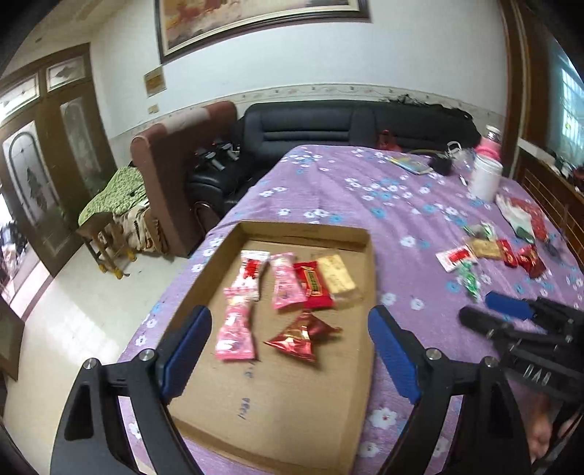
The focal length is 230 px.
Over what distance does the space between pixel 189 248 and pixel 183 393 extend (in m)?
1.431

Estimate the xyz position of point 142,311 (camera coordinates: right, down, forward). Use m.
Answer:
(-0.963, 0.427, 1.187)

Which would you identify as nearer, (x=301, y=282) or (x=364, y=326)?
(x=364, y=326)

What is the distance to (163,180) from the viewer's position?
1.114 meters

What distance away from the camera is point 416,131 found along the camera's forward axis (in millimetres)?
1206

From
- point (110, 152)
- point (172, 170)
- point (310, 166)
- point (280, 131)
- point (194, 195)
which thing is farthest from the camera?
point (110, 152)

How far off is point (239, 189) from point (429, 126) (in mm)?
1361

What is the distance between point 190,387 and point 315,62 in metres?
1.894

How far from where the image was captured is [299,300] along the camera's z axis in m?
0.254

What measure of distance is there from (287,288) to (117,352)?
1406 mm

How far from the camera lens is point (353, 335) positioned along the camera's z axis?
9.00 inches

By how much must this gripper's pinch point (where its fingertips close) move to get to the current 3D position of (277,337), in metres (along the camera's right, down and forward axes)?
(-0.013, 0.057, 0.082)

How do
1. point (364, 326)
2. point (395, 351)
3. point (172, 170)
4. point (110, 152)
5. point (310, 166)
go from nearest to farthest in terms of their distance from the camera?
point (395, 351)
point (364, 326)
point (310, 166)
point (172, 170)
point (110, 152)

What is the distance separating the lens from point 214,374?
20.1 cm

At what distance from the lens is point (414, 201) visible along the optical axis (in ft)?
1.367

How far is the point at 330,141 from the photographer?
1.399 meters

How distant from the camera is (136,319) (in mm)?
1145

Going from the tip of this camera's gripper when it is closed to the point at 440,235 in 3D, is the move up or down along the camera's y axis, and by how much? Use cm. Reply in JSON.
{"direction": "up", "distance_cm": 5.3}

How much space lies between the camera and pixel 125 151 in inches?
86.76

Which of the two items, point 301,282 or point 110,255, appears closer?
point 301,282

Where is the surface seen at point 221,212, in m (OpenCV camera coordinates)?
(-0.429, -0.204, 1.333)

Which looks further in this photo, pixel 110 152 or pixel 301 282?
pixel 110 152

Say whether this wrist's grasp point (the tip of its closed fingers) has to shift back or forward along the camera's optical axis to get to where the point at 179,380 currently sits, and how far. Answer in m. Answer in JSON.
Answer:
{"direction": "back", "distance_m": 0.064}

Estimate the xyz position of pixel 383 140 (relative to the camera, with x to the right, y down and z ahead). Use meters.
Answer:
(0.566, -0.643, 1.183)

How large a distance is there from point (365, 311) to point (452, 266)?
0.559 ft

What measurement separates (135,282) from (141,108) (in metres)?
1.953

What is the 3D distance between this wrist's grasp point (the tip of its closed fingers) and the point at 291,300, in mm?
127
